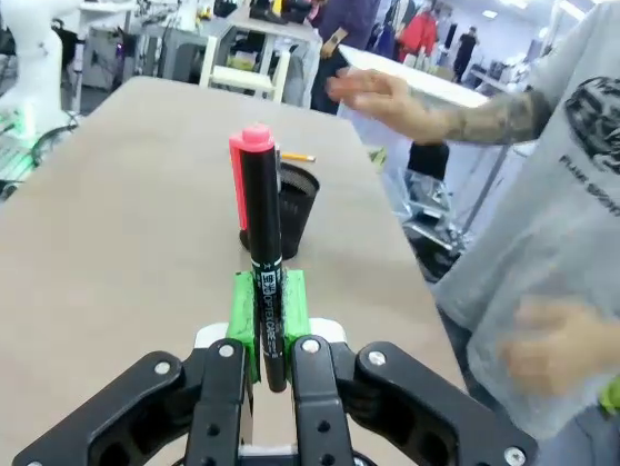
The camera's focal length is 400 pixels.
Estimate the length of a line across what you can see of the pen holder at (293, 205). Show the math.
Physical size: about 10.8 cm
Opposite edges: (296, 252), (300, 168)
Size in pixels = sqrt((300 - 296)^2 + (252 - 168)^2) = 84 px
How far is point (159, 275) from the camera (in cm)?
43.3
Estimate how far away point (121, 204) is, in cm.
52.3
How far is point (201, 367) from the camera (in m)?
0.098
